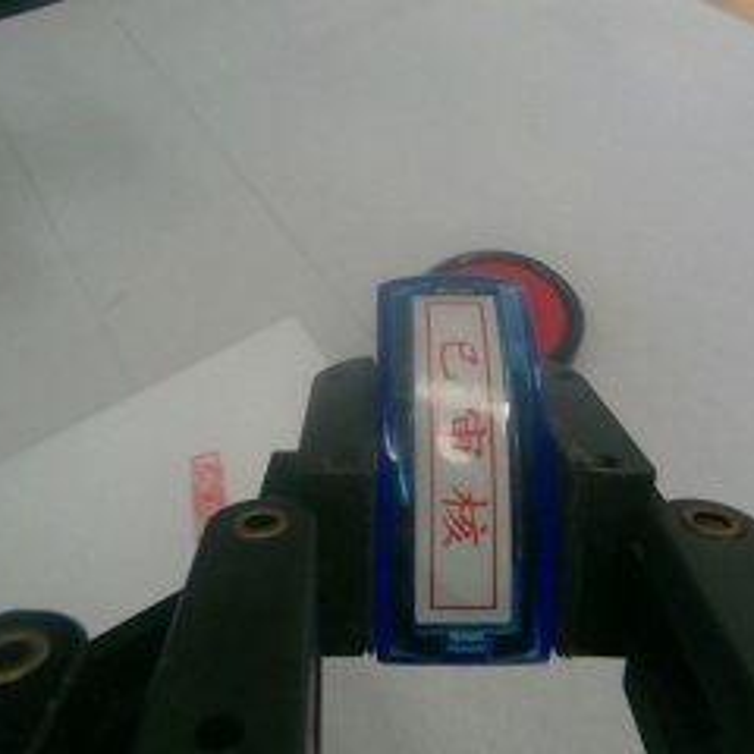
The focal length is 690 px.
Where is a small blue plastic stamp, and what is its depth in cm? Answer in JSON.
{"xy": [463, 595], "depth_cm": 7.9}
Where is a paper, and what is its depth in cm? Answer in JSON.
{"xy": [70, 523], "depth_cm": 24.0}
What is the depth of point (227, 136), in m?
0.363
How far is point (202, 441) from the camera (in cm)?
25.5
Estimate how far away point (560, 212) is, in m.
0.313
